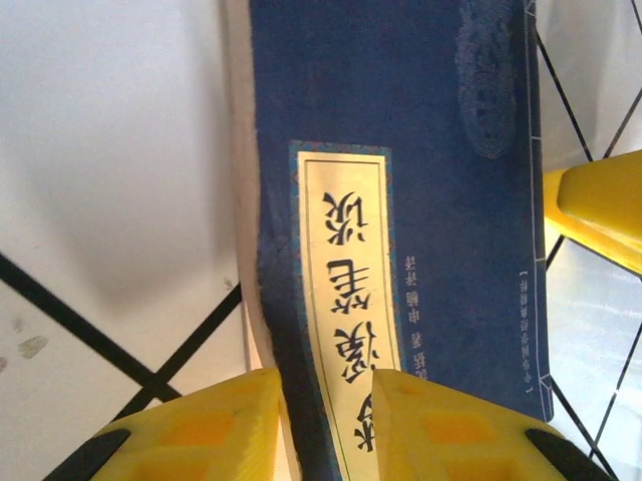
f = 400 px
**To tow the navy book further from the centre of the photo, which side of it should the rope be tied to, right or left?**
right

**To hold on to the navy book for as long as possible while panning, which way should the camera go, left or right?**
right

